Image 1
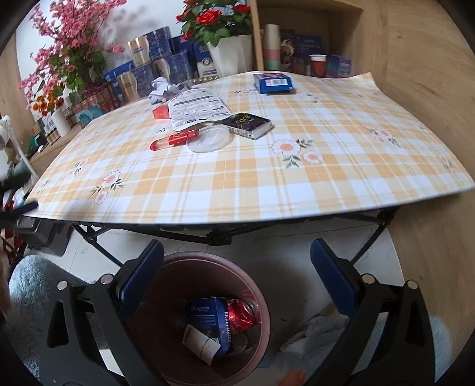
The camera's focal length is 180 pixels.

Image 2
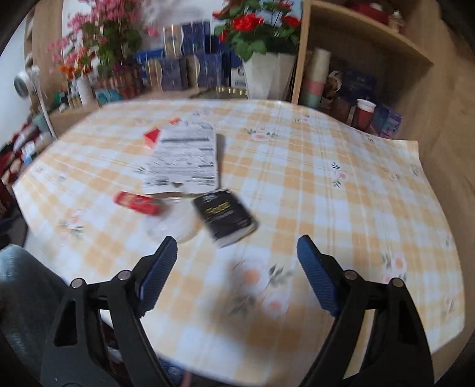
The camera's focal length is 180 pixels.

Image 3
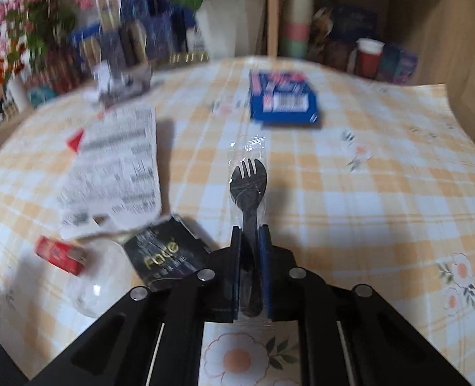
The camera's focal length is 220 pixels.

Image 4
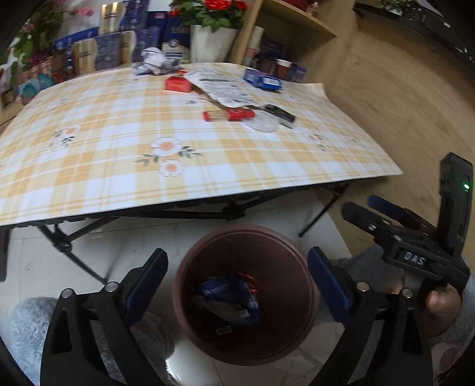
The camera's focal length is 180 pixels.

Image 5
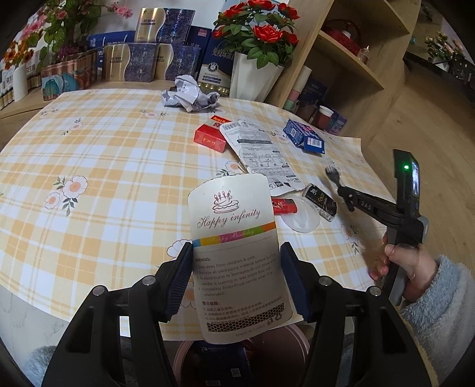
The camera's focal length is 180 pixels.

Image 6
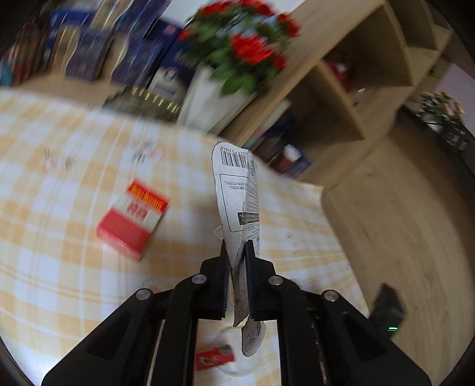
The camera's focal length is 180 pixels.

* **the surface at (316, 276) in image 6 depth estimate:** 0.370 m
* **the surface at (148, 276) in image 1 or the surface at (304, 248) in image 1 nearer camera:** the surface at (148, 276) in image 1
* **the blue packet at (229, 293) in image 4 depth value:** 0.392 m
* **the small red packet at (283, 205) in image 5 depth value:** 0.239 m
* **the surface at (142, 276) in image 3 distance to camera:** 0.125 m
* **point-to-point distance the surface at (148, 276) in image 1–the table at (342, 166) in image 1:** 0.223 m
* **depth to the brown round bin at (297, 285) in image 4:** 0.340 m
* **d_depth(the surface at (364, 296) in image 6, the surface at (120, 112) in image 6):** 0.170 m
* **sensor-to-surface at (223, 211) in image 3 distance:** 0.174 m
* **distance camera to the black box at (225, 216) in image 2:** 0.202 m
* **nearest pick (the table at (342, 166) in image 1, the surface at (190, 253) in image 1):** the table at (342, 166) in image 1
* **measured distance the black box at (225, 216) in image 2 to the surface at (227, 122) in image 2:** 0.276 m
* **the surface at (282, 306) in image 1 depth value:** 0.502 m
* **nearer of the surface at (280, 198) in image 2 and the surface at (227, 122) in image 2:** the surface at (280, 198) in image 2
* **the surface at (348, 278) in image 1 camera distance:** 0.063 m
